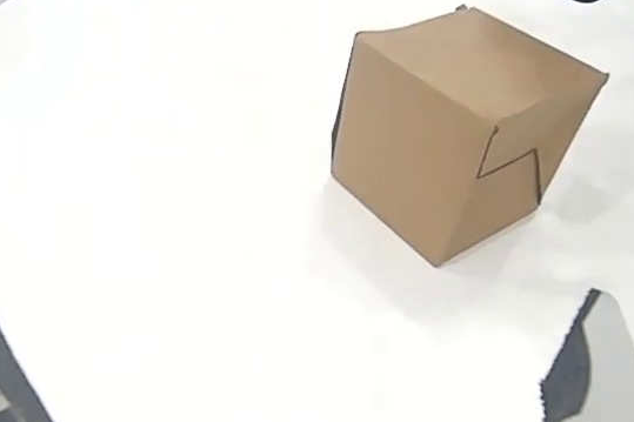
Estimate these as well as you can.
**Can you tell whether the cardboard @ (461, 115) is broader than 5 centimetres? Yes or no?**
yes

